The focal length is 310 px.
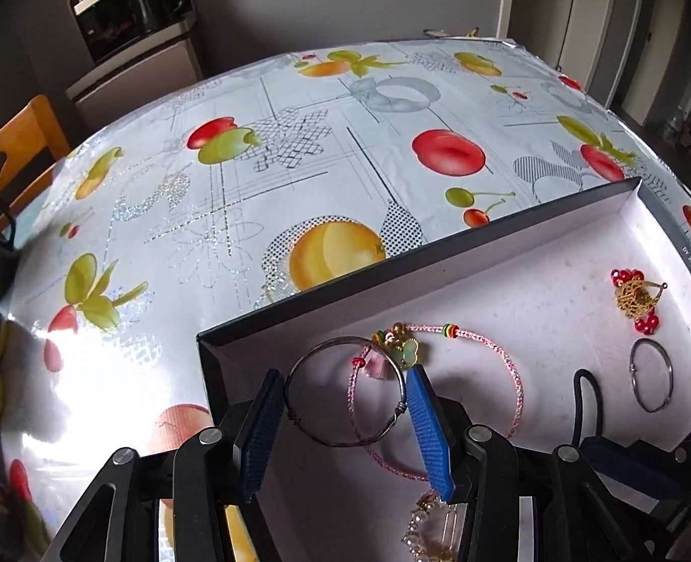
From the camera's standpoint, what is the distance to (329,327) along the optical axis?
0.139m

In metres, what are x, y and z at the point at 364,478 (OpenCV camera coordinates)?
(0.008, 0.083, 0.112)

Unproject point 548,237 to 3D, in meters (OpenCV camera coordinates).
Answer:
(0.119, -0.027, 0.154)

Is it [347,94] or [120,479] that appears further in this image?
[347,94]

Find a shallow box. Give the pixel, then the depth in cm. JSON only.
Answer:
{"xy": [397, 264], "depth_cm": 12.1}

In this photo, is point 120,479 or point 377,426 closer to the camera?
point 120,479

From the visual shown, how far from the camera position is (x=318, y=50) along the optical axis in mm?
346

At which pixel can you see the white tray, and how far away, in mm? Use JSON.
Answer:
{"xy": [539, 269], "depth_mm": 152}

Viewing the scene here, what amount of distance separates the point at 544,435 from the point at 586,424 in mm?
27

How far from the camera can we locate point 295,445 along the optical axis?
0.121 meters

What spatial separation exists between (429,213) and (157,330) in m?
0.177

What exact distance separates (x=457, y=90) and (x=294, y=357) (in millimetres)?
299

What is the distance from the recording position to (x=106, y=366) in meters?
0.149

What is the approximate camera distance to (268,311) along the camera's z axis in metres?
0.113

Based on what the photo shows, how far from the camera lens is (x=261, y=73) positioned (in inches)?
12.58

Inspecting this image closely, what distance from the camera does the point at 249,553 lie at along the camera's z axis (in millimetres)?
97

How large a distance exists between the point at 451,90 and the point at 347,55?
15.5 cm

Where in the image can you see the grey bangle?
[342, 355]

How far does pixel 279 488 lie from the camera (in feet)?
0.361

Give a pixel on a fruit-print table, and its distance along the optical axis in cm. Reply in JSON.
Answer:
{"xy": [297, 168], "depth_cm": 21.2}

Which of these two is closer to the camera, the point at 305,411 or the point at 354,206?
the point at 305,411
